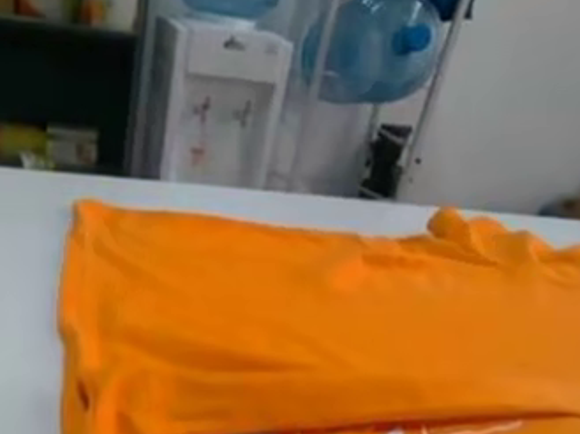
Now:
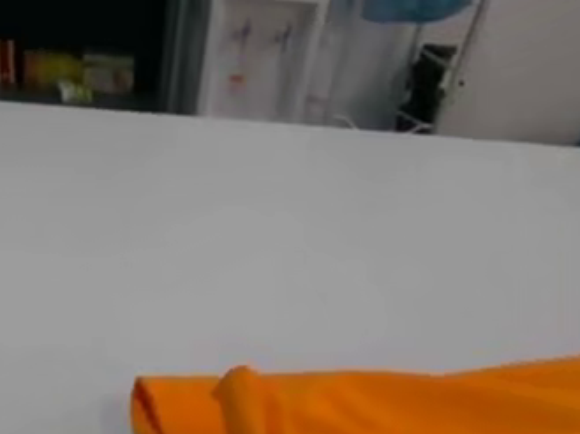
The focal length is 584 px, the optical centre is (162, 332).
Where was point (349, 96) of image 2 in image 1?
[311, 172]
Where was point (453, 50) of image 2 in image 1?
[409, 129]
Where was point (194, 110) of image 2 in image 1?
[157, 178]
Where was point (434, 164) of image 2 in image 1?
[389, 230]
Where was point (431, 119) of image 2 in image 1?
[391, 194]
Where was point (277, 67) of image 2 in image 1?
[238, 142]
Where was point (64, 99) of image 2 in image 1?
[25, 166]
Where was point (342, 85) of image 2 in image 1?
[304, 161]
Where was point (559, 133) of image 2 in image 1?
[515, 208]
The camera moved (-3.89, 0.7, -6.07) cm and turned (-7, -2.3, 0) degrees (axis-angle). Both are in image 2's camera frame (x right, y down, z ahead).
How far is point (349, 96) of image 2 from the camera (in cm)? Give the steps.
Same point in image 1: (311, 172)
Lens distortion: small
Without the rotation = (311, 172) rotated by (7, 2.3, 0) degrees = (343, 90)
Shift in x = 343 - 349 = -6 px, too small to triangulate
Estimated depth: about 187.4 cm
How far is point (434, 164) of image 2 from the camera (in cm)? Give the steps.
Same point in image 1: (389, 230)
Lens distortion: small
Without the rotation = (389, 230) rotated by (7, 2.3, 0) degrees = (424, 152)
Shift in y = 152 - 164 = -12 px
Pixels from centre = 152 - 332 = -180 px
Depth = (focal length * move down - pixels from centre * move ahead) / shift = (584 * 0.7 - (-180) * (-6.07)) / (-12) = (408.8 - 1092.6) / (-12) = -683.8 / (-12) = 57.0 cm
